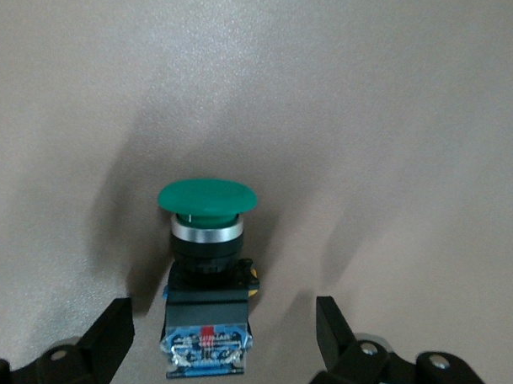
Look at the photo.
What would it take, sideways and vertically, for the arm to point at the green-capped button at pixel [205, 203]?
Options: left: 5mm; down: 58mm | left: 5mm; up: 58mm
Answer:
left: 5mm; up: 58mm
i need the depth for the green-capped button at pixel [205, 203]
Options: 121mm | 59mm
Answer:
121mm
